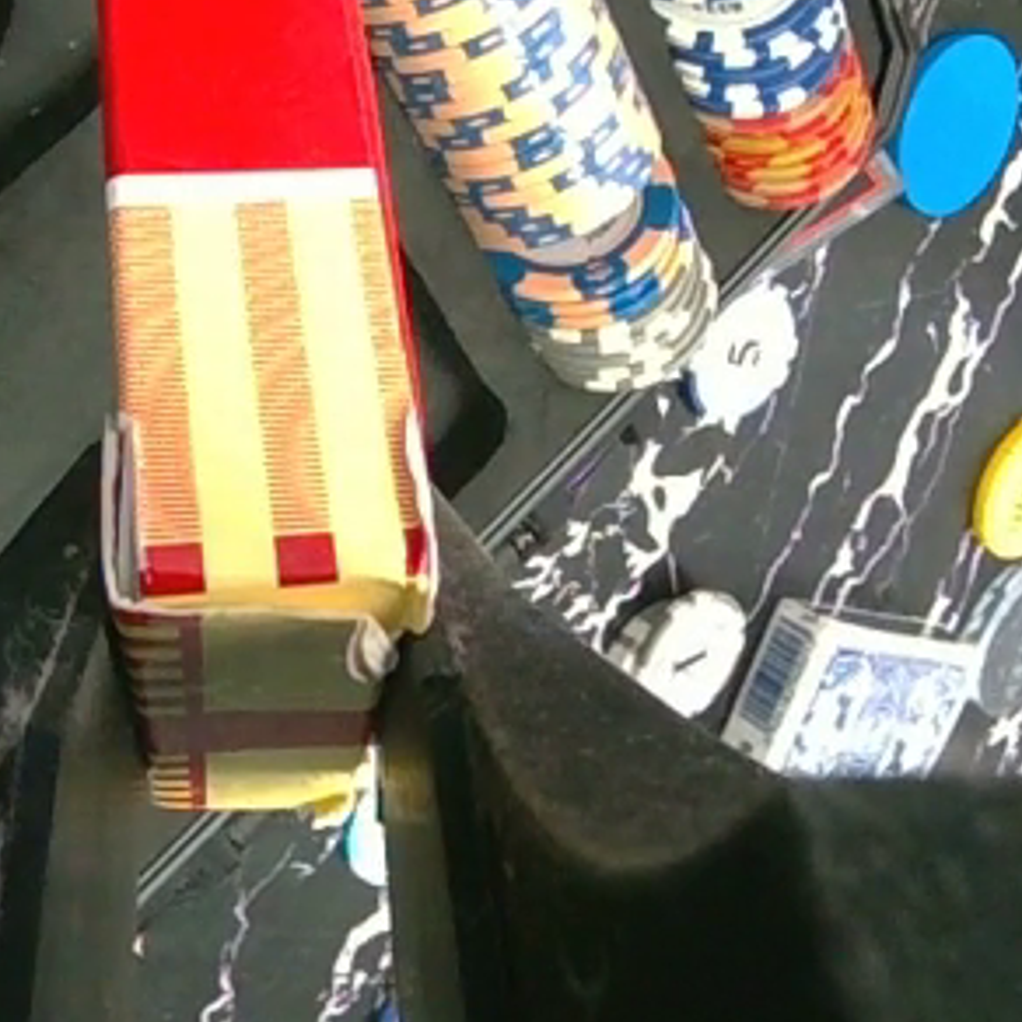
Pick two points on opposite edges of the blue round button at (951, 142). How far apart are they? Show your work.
Physical size ~ 5.1 cm
Edge pixels: (924, 214), (994, 35)
Size in the image = sqrt((994 - 924)**2 + (214 - 35)**2) = 192 px
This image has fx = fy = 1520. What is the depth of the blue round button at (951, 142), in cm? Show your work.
Distance = focal length * physical size / size in the image = 1520 * 5.1 / 192 = 40.4 cm
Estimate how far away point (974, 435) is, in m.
0.472
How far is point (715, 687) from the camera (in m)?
0.421
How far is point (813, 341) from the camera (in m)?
0.412
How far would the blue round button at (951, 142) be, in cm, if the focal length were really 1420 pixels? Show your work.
Distance = focal length * physical size / size in the image = 1420 * 5.1 / 192 = 37.7 cm
